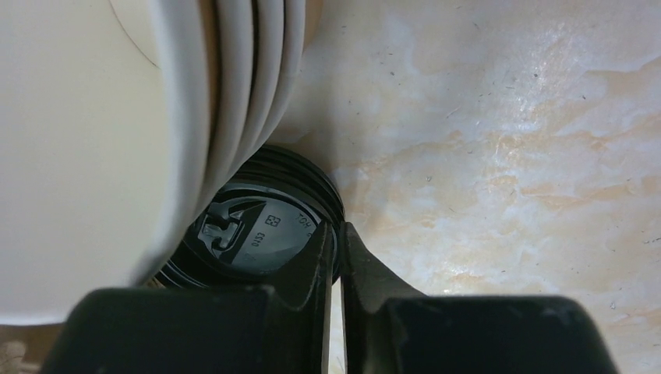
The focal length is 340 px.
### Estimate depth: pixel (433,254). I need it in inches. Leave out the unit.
7.9

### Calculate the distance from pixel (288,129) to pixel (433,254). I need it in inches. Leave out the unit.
4.4

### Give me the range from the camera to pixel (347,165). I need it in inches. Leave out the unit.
7.0

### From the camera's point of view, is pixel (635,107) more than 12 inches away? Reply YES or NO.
NO.

